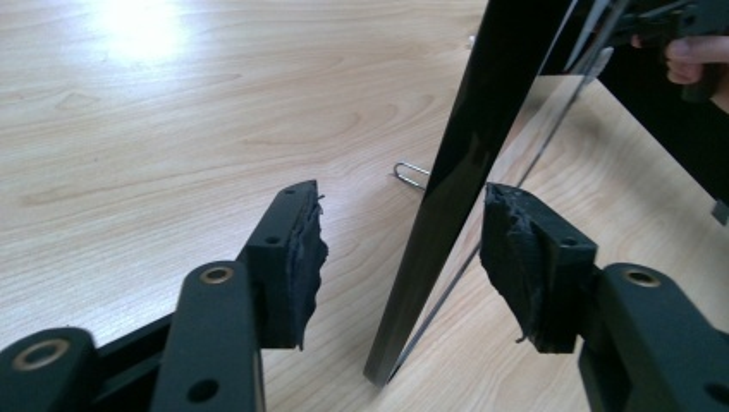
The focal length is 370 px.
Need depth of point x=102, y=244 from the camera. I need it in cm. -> around 18.4 centimetres
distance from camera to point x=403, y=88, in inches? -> around 13.5 inches
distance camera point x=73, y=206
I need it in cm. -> around 18.7 centimetres
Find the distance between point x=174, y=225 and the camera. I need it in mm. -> around 202 millimetres
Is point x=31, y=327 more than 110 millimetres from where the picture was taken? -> yes
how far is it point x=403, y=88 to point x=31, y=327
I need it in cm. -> around 30.1 centimetres
